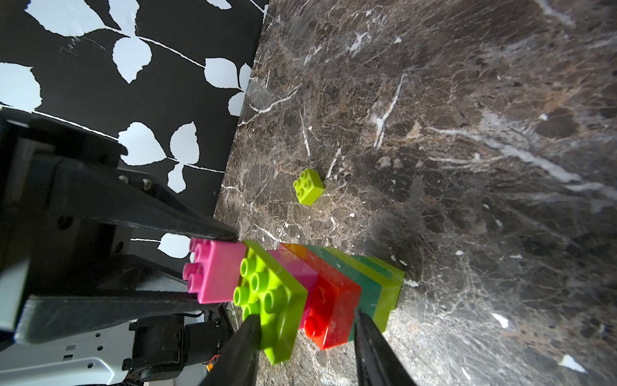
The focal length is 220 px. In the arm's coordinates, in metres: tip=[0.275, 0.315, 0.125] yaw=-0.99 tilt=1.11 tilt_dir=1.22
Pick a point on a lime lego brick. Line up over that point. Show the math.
Lime lego brick: pixel (268, 294)
Spot straight below the gripper: (307, 322)
Offset right in the image ≈ -0.009 m
Offset up in the image ≈ 0.010 m
Image right, in the arm's axes = (cos(yaw), sin(yaw)) = (cos(-0.99), sin(-0.99)) = (0.549, -0.836)
Image up, in the arm's axes = (-sin(yaw), cos(yaw)) = (0.836, 0.549)
Move = offset right × image right + offset up × image up = -0.009 × (0.549, -0.836) + 0.010 × (0.836, 0.549) = (0.003, 0.013) m
Goal = tip + move = (0.275, 0.315) + (0.003, 0.013) = (0.278, 0.328) m
Length of the move = √(0.003² + 0.013²) = 0.013 m
Lined up before the move (within 0.02 m)? 0.013 < 0.02, so yes
